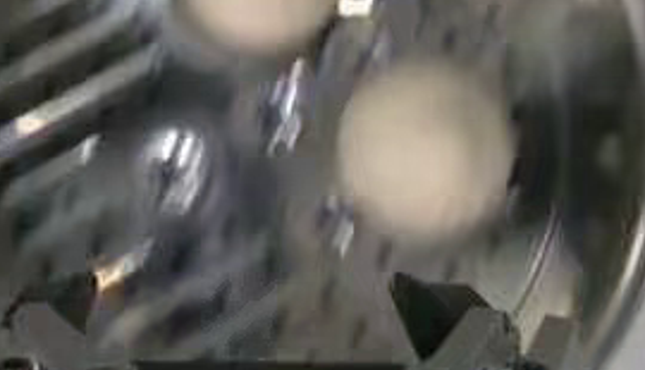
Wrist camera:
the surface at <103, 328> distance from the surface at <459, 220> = 16 centimetres
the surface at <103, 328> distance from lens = 33 centimetres
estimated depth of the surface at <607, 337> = 31 centimetres
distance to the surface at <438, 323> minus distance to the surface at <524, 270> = -17 centimetres
